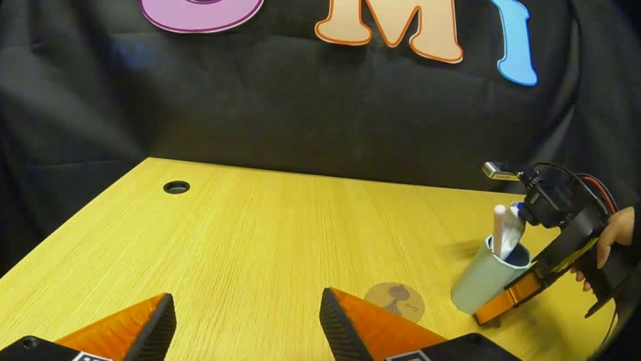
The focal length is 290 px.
The coaster at column 394, row 298 sits 33.7 cm from the camera.
The spot at pixel column 275, row 311 appears at a camera distance of 29.6 cm.
The camera sees the spot at pixel column 416, row 154 at a depth of 65.1 cm.
Seen from the camera, of the spot at pixel column 349, row 336 and the spot at pixel column 177, row 115 the further one is the spot at pixel column 177, row 115.
The range from the camera to the spot at pixel column 232, row 164 is 61.2 cm.
Of the two, the spot at pixel column 468, row 124 and the spot at pixel column 57, row 70, the farther is the spot at pixel column 468, row 124.
